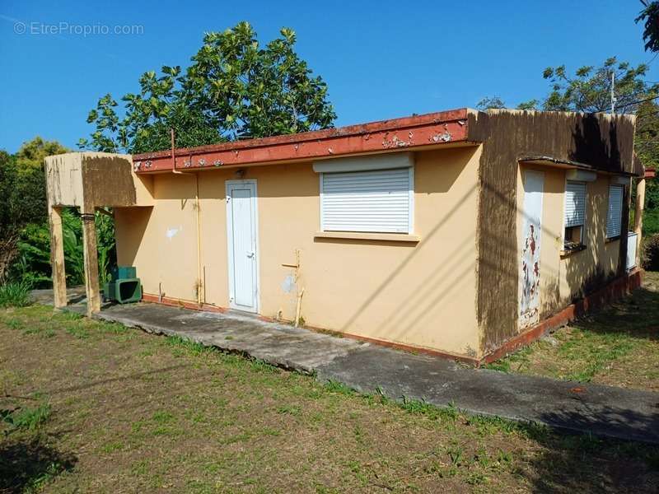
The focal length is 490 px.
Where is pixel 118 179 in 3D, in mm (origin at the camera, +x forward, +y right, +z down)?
(9570, -4109, -1306)

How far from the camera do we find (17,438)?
4.38m

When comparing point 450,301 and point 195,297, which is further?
point 195,297

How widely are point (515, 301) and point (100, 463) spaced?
521 cm

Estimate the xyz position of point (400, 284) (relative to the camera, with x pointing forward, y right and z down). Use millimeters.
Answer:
(6543, 947, 498)

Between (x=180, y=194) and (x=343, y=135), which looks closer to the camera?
(x=343, y=135)

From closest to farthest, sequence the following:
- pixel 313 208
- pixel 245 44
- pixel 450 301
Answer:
pixel 450 301 → pixel 313 208 → pixel 245 44

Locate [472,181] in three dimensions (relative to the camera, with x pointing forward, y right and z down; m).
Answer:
(5.78, 1.68, -0.77)

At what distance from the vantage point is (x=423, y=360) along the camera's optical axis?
607 cm

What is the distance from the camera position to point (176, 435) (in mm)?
4391

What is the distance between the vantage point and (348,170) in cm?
688

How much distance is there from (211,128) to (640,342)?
45.6ft

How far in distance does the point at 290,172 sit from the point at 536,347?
4.46m

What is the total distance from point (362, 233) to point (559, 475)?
4.03 meters

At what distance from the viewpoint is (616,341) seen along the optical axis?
738 centimetres

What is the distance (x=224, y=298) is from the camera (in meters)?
9.04

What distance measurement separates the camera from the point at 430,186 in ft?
20.2

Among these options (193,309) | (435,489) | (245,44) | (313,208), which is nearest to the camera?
(435,489)

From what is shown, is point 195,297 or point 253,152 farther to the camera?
point 195,297

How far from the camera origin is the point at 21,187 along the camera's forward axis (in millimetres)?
13688

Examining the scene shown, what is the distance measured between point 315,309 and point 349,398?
259 cm

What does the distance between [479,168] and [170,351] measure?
15.8 ft

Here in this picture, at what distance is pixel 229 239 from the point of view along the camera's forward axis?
8789 mm
